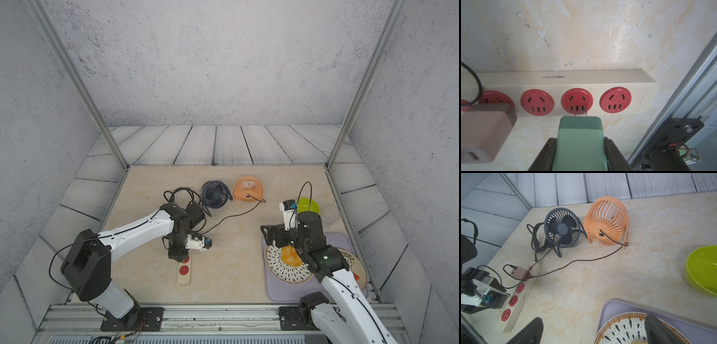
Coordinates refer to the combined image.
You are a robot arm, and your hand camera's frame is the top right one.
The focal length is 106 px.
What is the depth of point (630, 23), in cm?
10.7
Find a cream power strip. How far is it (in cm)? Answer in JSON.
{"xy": [585, 80], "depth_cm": 11.3}
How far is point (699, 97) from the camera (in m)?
0.164
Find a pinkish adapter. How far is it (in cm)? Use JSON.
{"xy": [484, 129], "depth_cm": 8.4}
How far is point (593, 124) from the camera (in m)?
0.090
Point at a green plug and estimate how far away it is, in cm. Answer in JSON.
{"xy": [580, 129], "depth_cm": 8.7}
